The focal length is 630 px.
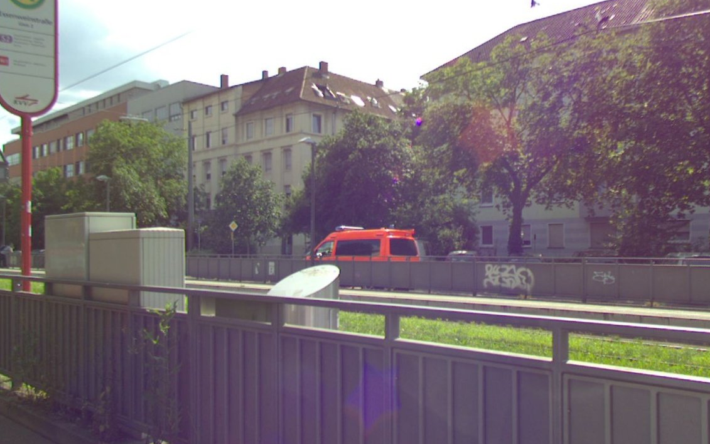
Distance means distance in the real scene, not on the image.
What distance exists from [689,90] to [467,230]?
14497 millimetres

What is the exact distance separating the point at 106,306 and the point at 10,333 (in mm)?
1886

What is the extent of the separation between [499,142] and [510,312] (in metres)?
16.7

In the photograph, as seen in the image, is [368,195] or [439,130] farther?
[368,195]

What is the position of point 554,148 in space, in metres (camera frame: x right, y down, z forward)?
(7.92, -2.83, 24.79)

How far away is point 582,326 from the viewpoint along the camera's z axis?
36.3 ft

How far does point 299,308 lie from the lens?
1623 cm

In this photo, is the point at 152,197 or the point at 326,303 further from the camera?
the point at 152,197

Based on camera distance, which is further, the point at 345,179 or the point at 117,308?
the point at 345,179

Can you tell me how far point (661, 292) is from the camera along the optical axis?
1249 cm

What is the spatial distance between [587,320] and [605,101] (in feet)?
51.0

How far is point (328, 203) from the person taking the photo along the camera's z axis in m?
37.7

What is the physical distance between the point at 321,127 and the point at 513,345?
178ft

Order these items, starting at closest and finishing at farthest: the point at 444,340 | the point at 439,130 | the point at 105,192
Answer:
the point at 444,340
the point at 439,130
the point at 105,192

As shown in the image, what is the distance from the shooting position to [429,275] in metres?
16.6

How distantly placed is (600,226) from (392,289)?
26.1 metres

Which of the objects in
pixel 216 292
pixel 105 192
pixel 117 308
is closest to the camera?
pixel 216 292

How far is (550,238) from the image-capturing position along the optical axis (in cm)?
4165

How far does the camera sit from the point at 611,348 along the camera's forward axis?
8.71 meters

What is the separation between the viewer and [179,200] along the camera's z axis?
189ft

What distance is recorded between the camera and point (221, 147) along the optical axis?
68713 millimetres

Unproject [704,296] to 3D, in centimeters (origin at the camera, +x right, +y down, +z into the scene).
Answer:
(673, 138, 1196)

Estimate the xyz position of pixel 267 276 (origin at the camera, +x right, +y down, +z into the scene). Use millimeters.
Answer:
(-2956, 1801, 21321)
